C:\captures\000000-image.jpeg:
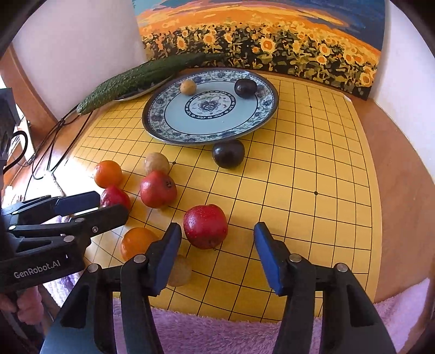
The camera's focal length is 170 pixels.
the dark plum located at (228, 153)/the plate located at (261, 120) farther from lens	the plate
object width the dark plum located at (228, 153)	0.03 m
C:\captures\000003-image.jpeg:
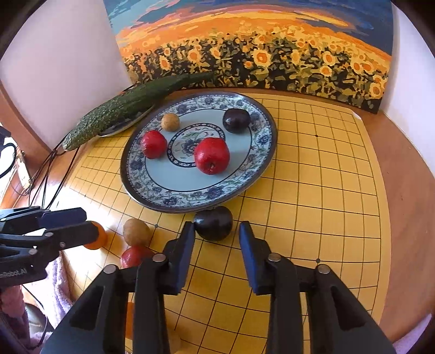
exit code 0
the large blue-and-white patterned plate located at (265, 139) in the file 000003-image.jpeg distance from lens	0.16 m
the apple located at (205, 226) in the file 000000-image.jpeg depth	0.10 m
